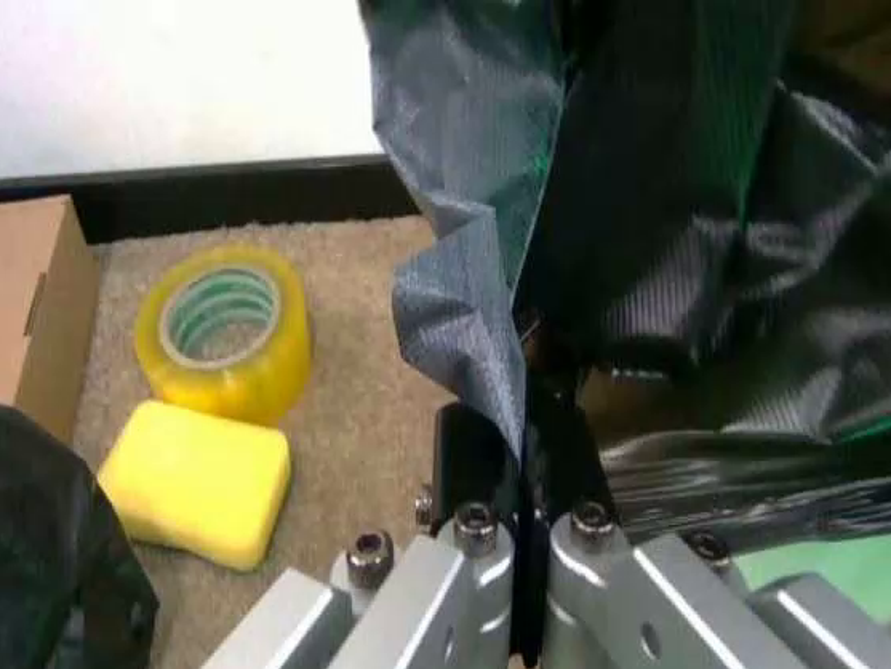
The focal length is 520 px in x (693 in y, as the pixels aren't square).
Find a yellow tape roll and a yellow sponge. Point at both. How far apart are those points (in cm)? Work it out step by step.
Yellow tape roll: pixel (231, 284), depth ~ 41.9 cm
Yellow sponge: pixel (192, 480), depth ~ 32.9 cm
Gap across the image ~ 10.9 cm
Depth gap = 41.9 - 32.9 = 9.0 cm
Straight-line distance = sqrt(gap across the image**2 + depth gap**2) = sqrt(10.9**2 + 9.0**2) = 14.1 cm
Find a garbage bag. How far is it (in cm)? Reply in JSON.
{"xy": [50, 599], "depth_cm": 23.8}
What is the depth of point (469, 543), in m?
0.09
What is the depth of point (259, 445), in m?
0.34
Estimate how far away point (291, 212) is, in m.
0.50
